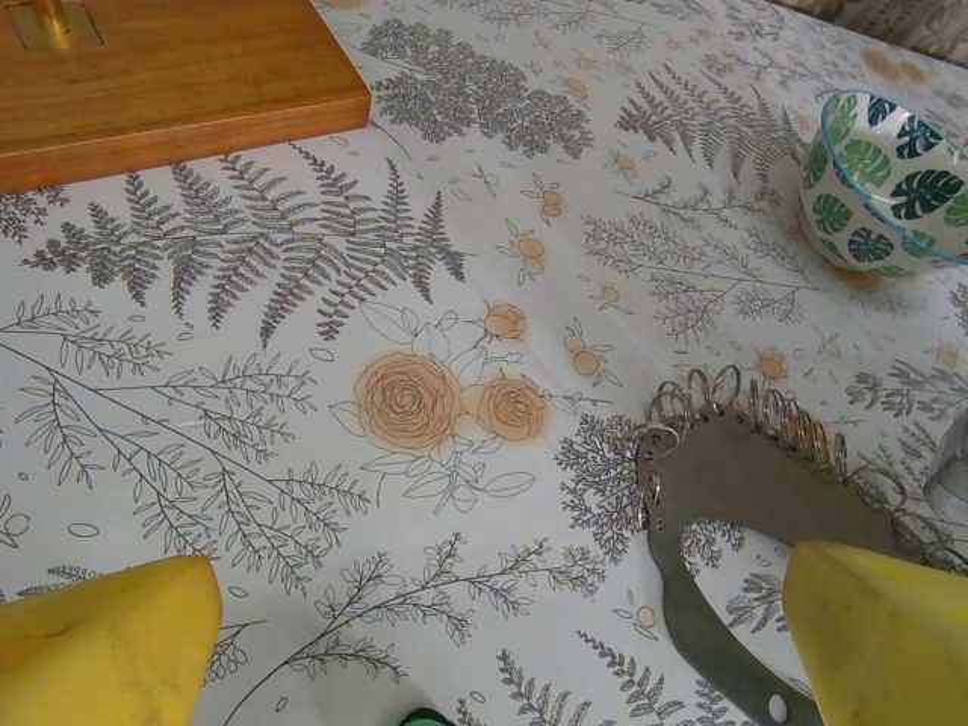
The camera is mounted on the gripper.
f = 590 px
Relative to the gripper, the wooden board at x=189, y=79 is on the left.
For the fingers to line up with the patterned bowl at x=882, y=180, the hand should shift twenty-four centimetres right.
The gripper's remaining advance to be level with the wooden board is nineteen centimetres.
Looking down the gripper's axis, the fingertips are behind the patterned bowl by thirty-one centimetres.
